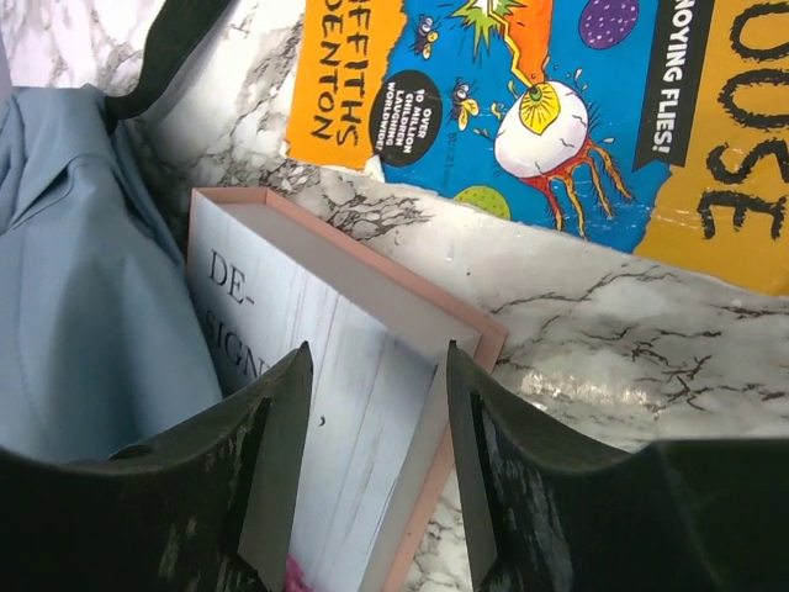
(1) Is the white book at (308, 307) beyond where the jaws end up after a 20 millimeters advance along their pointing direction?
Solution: Yes
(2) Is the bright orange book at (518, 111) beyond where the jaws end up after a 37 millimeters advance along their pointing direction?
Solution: Yes
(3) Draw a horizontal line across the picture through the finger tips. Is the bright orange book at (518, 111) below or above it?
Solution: Above
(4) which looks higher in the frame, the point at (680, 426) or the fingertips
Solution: The fingertips
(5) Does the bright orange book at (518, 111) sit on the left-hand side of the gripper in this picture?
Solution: No
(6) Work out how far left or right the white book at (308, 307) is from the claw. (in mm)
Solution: 27 millimeters to the left
